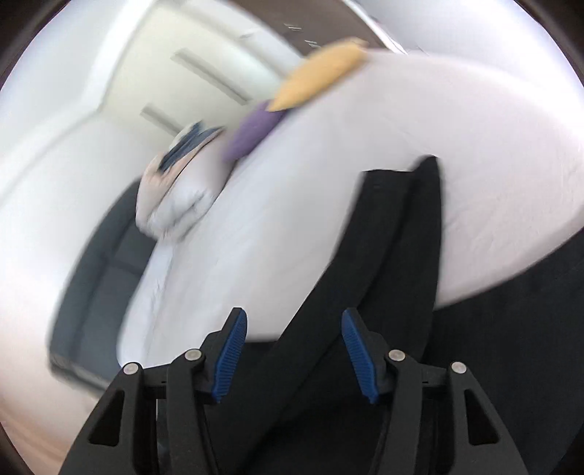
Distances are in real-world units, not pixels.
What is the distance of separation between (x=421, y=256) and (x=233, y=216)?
60.9 cm

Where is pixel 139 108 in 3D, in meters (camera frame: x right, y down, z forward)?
(-1.773, -1.651, 1.733)

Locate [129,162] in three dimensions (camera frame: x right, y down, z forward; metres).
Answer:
(-1.836, -0.998, 1.866)

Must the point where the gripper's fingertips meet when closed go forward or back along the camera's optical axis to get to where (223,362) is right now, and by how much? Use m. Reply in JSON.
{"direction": "back", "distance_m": 0.054}

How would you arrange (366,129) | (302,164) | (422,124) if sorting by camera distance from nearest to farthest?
(422,124), (366,129), (302,164)

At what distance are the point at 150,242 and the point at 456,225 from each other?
2.005 m

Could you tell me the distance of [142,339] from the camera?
37.83 inches

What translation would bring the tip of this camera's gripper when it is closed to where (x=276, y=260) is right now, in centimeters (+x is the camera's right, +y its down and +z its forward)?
(-2.8, -2.1, 23.2)

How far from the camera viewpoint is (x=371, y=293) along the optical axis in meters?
0.179

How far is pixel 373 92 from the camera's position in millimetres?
376

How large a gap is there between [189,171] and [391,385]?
1195mm

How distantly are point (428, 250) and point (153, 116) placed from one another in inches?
114.57

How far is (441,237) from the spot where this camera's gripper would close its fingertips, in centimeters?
13.3

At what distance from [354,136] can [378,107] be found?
3.24 inches

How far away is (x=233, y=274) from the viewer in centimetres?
47.0

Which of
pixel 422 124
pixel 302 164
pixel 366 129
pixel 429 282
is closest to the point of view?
pixel 429 282

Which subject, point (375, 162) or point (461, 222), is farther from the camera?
point (375, 162)

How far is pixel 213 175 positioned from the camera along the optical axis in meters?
1.017

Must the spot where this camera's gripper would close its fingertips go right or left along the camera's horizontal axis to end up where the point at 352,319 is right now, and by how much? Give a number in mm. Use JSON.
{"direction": "right", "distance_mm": 26}

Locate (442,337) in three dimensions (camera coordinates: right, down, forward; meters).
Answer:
(0.100, 0.058, 0.118)

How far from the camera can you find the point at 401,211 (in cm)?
19.1

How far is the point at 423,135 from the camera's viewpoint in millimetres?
217

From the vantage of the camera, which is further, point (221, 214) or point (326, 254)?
point (221, 214)

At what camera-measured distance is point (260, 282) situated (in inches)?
14.36

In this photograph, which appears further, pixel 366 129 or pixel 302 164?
pixel 302 164

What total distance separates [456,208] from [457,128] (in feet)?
0.371

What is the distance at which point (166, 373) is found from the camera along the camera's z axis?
0.065 m
